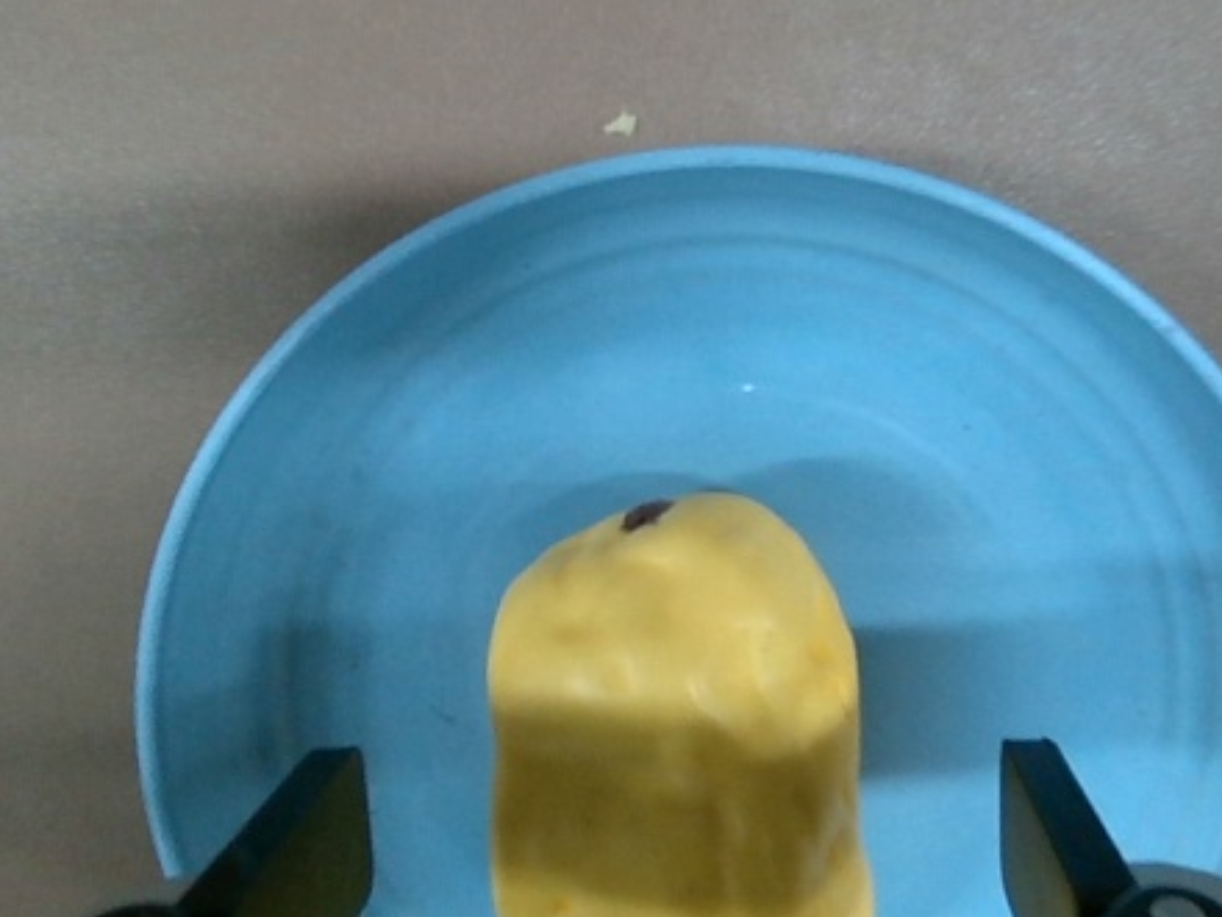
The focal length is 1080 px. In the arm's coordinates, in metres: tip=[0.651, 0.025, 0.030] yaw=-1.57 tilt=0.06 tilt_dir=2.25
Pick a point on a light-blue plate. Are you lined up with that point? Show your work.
Light-blue plate: pixel (1056, 523)
Going straight down, the gripper lands at: (685, 768)
Offset right in the picture ≈ 0.061 m
Offset up in the picture ≈ 0.032 m
Picture right, in the arm's axes = (cos(yaw), sin(yaw)) = (cos(-1.57), sin(-1.57)) = (0.001, -1.000)
Picture up, in the arm's axes = (-sin(yaw), cos(yaw)) = (1.000, 0.001)
Move = offset right * picture right + offset up * picture up = 0.061 * (0.001, -1.000) + 0.032 * (1.000, 0.001) = (0.032, -0.061) m
Goal = tip + move = (0.651, 0.025) + (0.032, -0.061) = (0.683, -0.036) m
Length of the move = sqrt(0.032^2 + (-0.061)^2) = 0.069 m
Lined up (within 0.02 m)? 0.069 >= 0.02, so no
